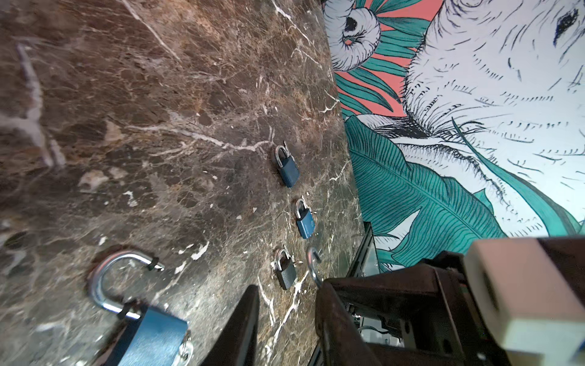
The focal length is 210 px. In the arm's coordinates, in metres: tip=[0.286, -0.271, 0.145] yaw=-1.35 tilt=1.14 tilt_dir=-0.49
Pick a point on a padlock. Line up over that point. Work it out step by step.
Padlock: at (289, 172)
Spot straight below the gripper: (151, 273)
Offset right in the image: about 0.172 m
Offset up in the image: about 0.122 m
Image right, in the arm's axes = (cos(yaw), sin(yaw)) = (cos(-1.35), sin(-1.35)) = (0.219, -0.976)
Image up, in the arm's axes = (-sin(yaw), cos(yaw)) = (0.976, 0.219)
Move = offset right * image right + offset up * image up = 0.172 * (0.219, -0.976) + 0.122 * (0.976, 0.219) = (0.157, -0.141) m
New position = tip + move = (0.286, -0.271) + (0.157, -0.141) = (0.443, -0.412) m
Distance to move = sqrt(0.157^2 + (-0.141)^2) = 0.211 m
Lined up before the move (within 0.02 m)? 0.211 >= 0.02, so no
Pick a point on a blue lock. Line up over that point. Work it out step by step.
Blue lock: at (153, 342)
Spot straight below the gripper: (151, 273)
Offset right in the image: about 0.004 m
Offset up in the image: about -0.043 m
Image right, in the arm's axes = (cos(yaw), sin(yaw)) = (cos(-1.35), sin(-1.35)) = (0.219, -0.976)
Image up, in the arm's axes = (-sin(yaw), cos(yaw)) = (0.976, 0.219)
Move = offset right * image right + offset up * image up = 0.004 * (0.219, -0.976) + (-0.043) * (0.976, 0.219) = (-0.041, -0.013) m
New position = tip + move = (0.286, -0.271) + (-0.041, -0.013) = (0.245, -0.284) m
Distance to move = sqrt((-0.041)^2 + (-0.013)^2) = 0.043 m
Lined up before the move (within 0.02 m)? 0.043 >= 0.02, so no
